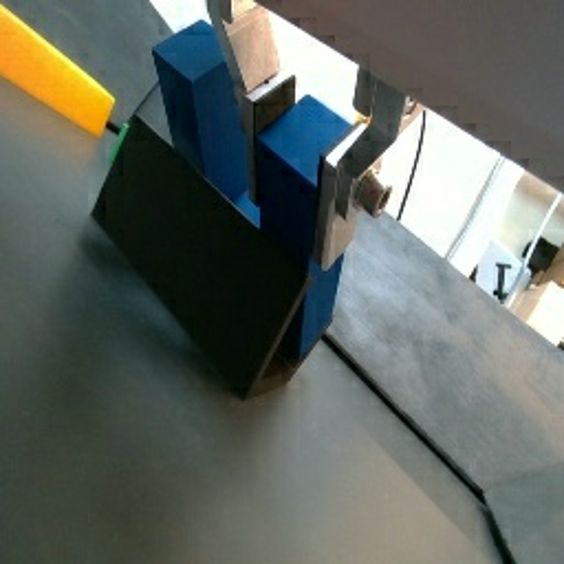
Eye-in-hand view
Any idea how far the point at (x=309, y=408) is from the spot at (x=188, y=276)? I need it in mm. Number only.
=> 88
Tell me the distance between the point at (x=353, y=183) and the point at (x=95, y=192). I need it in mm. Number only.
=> 187
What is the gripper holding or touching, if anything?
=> The gripper's metal fingers are closed around an upright part of a blue block.
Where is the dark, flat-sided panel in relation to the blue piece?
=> right against its side
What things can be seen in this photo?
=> metal gripper fingers, a blue piece with upright parts, a black panel, a yellow-orange object, a grey surface, a thin dark cable
